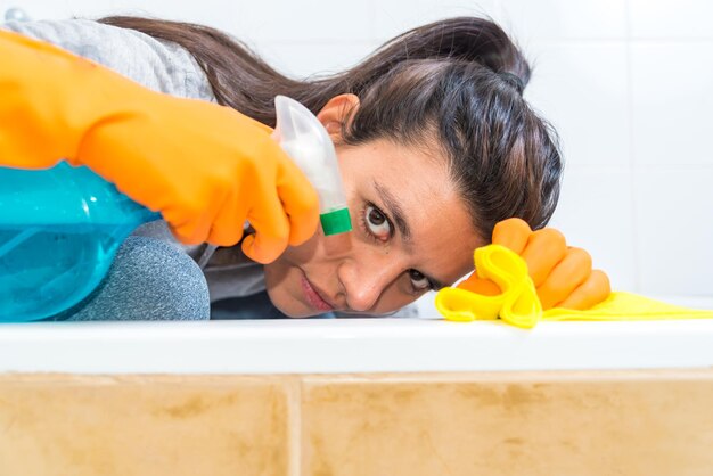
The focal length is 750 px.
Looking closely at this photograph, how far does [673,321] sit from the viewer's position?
0.49 meters

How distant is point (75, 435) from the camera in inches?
17.2

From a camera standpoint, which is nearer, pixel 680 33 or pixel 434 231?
pixel 434 231

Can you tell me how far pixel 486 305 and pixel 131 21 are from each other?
73 cm

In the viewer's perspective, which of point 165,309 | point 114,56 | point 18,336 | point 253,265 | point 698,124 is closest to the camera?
point 18,336

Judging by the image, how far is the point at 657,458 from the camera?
0.47 metres

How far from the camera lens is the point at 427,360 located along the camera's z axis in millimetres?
453

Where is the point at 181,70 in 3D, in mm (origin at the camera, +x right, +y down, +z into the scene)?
(-205, -197, 883)

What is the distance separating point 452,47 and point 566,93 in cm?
49

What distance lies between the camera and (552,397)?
460mm

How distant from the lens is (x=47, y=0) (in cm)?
139

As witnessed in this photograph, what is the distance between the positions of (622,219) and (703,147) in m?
0.21

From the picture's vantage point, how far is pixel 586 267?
689 millimetres

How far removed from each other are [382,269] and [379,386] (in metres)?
0.39

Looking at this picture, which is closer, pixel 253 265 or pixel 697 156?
pixel 253 265

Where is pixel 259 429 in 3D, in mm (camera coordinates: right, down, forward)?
(-58, 114, 446)

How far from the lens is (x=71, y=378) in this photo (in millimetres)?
436

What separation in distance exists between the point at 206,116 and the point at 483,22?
2.09 feet

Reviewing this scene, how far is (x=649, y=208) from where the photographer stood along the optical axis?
1446 millimetres

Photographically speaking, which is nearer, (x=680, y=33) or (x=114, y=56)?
(x=114, y=56)

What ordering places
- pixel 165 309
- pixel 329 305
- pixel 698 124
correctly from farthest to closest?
pixel 698 124 → pixel 329 305 → pixel 165 309

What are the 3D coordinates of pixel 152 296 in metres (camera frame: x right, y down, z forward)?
(-0.17, 0.05, 0.62)

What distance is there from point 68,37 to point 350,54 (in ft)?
2.39
